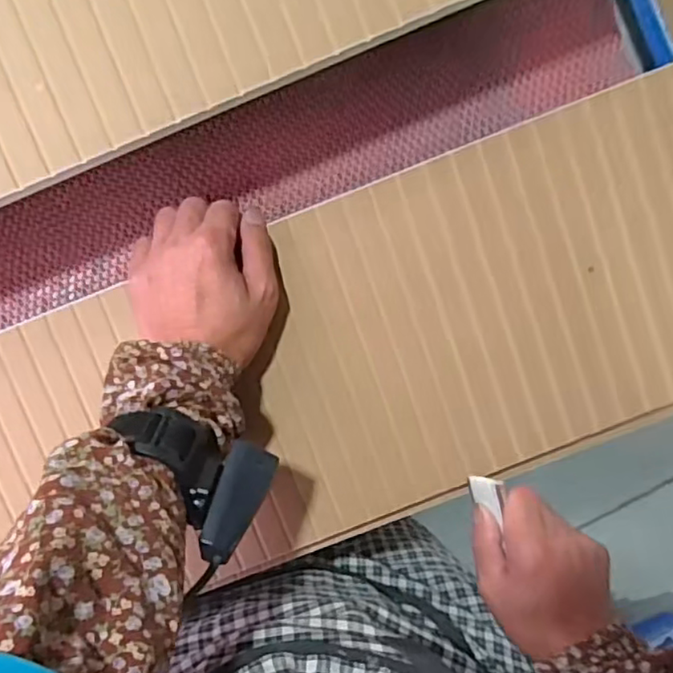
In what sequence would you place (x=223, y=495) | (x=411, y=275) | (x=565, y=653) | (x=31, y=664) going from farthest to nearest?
(x=411, y=275)
(x=565, y=653)
(x=223, y=495)
(x=31, y=664)

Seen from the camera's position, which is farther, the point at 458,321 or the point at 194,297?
the point at 458,321

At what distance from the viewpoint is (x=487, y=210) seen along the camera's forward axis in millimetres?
483

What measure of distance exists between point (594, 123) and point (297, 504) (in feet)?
1.084

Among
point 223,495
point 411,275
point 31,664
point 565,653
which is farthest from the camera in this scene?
point 411,275

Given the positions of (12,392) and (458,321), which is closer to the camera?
(12,392)

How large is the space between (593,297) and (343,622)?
0.943ft

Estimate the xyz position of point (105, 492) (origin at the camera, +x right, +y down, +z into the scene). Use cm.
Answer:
(-11.1, 7.5, 28.8)

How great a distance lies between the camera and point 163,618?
27.6 cm

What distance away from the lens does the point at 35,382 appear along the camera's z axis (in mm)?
428

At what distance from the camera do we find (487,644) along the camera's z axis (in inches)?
19.63

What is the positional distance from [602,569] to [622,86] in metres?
0.322

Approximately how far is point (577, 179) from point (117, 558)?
0.399 m

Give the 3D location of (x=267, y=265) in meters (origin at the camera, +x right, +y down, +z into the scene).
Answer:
(-0.048, -0.043, 0.433)

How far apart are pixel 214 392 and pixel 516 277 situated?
0.235m

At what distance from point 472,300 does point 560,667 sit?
0.824 ft

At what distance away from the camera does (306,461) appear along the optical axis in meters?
0.454

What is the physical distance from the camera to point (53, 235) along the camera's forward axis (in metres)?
0.461

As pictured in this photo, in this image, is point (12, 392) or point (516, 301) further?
point (516, 301)

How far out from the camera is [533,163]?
488 millimetres

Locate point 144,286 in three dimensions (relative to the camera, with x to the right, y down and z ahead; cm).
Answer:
(-12.7, -3.0, 41.9)

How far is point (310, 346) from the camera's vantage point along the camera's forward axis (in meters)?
0.461

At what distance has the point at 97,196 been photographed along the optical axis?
1.529ft
